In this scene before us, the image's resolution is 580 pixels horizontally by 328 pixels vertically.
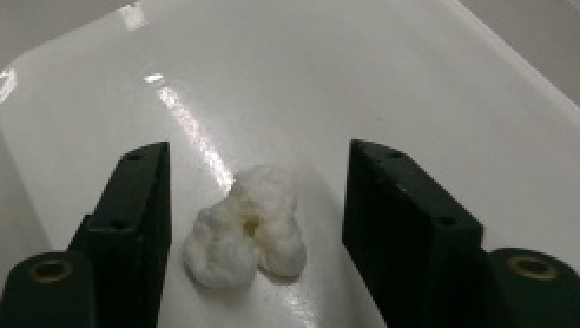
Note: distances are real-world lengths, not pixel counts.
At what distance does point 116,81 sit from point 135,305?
0.268 ft

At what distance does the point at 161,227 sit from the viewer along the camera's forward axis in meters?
0.087

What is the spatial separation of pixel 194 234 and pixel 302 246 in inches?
0.91

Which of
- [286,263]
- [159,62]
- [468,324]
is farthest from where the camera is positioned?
[159,62]

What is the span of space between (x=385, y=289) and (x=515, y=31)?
96 mm

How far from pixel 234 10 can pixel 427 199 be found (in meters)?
0.095

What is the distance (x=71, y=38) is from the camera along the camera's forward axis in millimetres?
138

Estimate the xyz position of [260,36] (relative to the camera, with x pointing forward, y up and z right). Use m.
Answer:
(0.144, 0.036, -0.009)

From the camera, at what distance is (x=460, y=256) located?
0.230 feet

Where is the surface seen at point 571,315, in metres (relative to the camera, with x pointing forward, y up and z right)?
(0.060, -0.016, 0.030)

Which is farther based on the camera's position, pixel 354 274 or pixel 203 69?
pixel 203 69

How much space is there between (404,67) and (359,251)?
2.69 inches

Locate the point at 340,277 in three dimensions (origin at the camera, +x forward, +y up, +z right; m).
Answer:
(0.114, -0.024, 0.010)

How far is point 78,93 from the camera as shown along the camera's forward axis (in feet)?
0.427

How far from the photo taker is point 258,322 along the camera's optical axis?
10.8 centimetres

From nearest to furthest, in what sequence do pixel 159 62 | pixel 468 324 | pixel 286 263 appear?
pixel 468 324
pixel 286 263
pixel 159 62

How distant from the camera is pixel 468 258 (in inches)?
2.77

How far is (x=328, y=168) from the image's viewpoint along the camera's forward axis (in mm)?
126

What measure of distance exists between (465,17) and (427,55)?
0.019 metres

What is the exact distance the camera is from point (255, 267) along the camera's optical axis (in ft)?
0.352

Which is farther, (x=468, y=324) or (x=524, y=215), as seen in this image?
(x=524, y=215)

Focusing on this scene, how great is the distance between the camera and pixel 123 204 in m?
0.073
